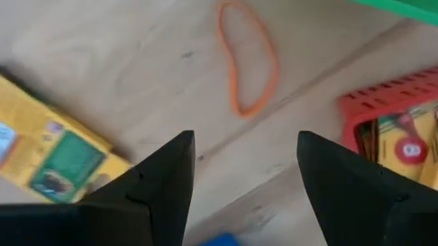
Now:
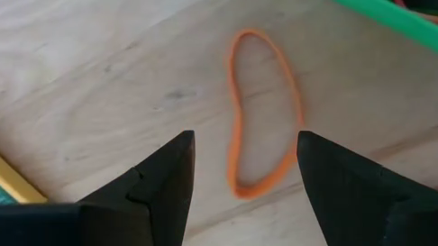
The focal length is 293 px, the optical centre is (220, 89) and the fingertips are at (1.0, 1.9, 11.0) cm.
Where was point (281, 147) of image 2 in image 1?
[264, 77]
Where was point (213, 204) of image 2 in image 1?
[225, 126]
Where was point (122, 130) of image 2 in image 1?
[154, 86]
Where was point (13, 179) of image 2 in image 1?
[89, 132]
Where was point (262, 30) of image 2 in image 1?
[235, 0]
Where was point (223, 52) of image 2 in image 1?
[213, 20]
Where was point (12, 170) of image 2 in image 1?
[86, 128]
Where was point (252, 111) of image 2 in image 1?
[240, 55]
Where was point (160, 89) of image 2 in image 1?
[177, 52]
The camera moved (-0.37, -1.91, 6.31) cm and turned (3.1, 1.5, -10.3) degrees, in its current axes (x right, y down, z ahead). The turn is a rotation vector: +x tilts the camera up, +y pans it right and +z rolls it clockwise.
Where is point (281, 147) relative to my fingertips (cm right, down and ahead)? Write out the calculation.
Same point in image 1: (264, 77)
Lens distortion: small
Without the rotation = (264, 77) rotated by (-3.1, -1.5, 10.3) degrees = (256, 100)
Shift in y = 100 − 147 = -47 px
Pixels from centre = 100 − 89 = 11 px
Depth = (focal length × move down − pixels from centre × move ahead) / shift = (293 × (-1.91) − 11 × 6.31) / (-47) = (-559.63 − 69.41) / (-47) = -629.04 / (-47) = 13.4 cm
Right of the camera = (x − centre x) × depth / focal length = (281 − 220) × 13.4 / 293 = 2.8 cm
Down from the camera = (y − centre y) × depth / focal length = (147 − 89) × 13.4 / 293 = 2.7 cm
From the fingertips = (right, down, depth) − fingertips = (2.8, 2.7, 13.4) − (1.0, 1.9, 11.0) = (1.8, 0.8, 2.4) cm
Would the fingertips close on that exact spot? no
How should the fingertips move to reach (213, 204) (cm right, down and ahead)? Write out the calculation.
Same point in image 1: (225, 126)
Lens distortion: small
Without the rotation = (225, 126) rotated by (-3.1, -1.5, 10.3) degrees = (209, 142)
Shift in y = 142 − 204 = -62 px
Pixels from centre = 142 − 89 = 53 px
Depth = (focal length × move down − pixels from centre × move ahead) / shift = (293 × (-1.91) − 53 × 6.31) / (-62) = (-559.63 − 334.43) / (-62) = -894.06 / (-62) = 14.4 cm
Right of the camera = (x − centre x) × depth / focal length = (213 − 220) × 14.4 / 293 = -0.3 cm
Down from the camera = (y − centre y) × depth / focal length = (204 − 89) × 14.4 / 293 = 5.7 cm
From the fingertips = (right, down, depth) − fingertips = (-0.3, 5.7, 14.4) − (1.0, 1.9, 11.0) = (-1.3, 3.8, 3.4) cm
Would the fingertips close on that exact spot? no
